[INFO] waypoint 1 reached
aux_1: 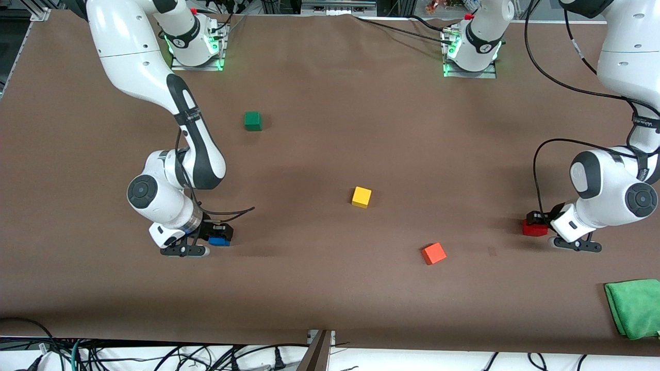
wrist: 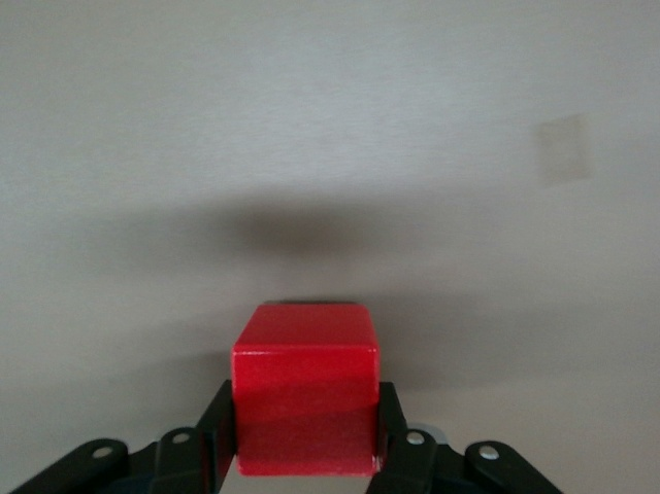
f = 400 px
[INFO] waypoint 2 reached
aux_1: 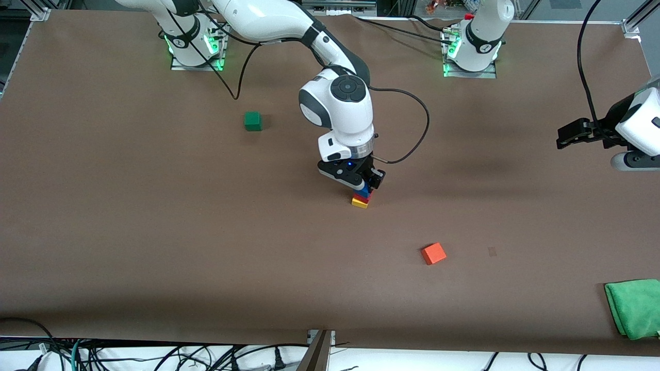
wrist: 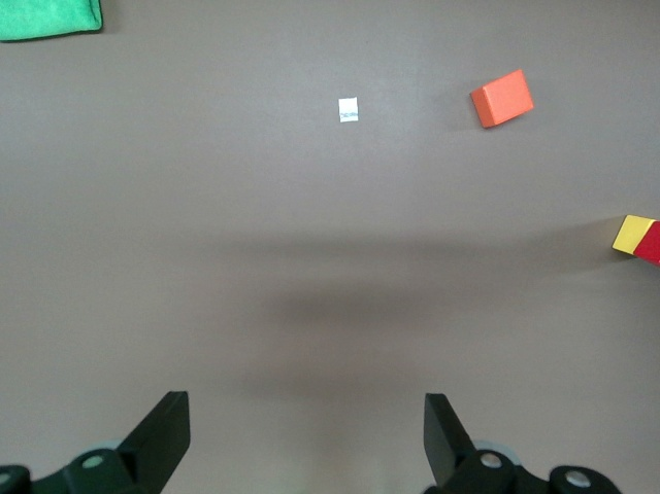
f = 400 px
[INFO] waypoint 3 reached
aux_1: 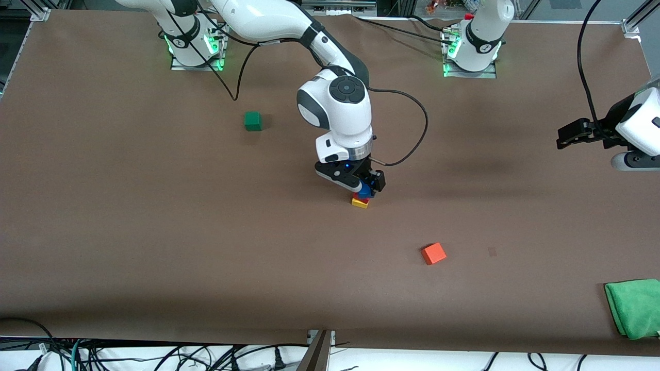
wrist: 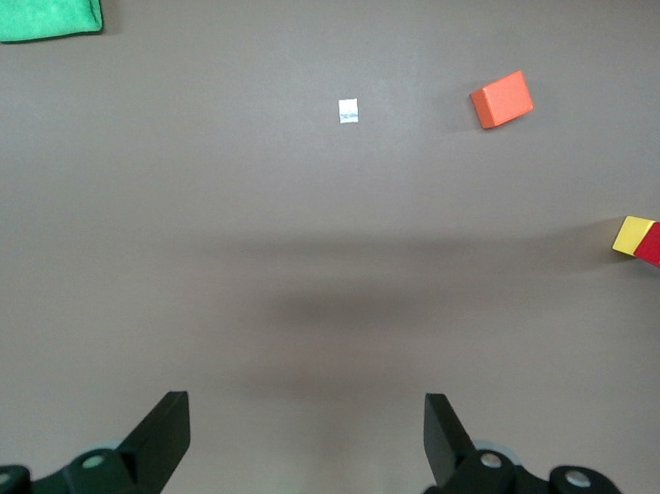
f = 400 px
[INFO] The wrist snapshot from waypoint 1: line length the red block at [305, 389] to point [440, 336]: 8 cm
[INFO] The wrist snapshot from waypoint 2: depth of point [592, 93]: 52 cm
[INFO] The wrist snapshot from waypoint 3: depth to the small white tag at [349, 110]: 53 cm
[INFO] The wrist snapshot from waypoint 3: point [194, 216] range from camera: 57 cm
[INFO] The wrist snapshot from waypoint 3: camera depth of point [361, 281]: 58 cm
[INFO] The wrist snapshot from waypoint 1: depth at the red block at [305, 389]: 14 cm
